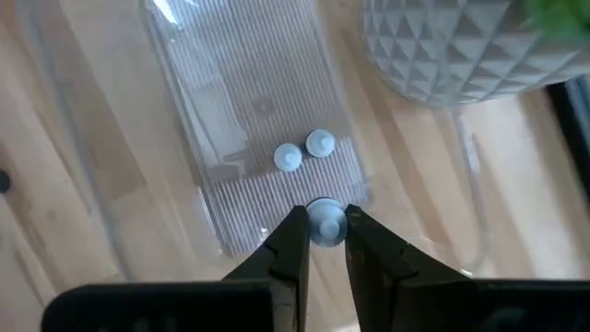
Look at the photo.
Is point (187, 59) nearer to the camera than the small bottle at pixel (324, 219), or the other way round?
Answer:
the small bottle at pixel (324, 219)
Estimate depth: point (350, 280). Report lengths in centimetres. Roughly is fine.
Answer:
9 centimetres
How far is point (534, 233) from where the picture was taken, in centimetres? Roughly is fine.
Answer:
25 centimetres
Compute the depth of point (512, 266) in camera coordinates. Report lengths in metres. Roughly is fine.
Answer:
0.25 metres
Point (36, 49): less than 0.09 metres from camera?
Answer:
no
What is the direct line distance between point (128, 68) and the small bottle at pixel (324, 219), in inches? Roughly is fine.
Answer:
7 inches
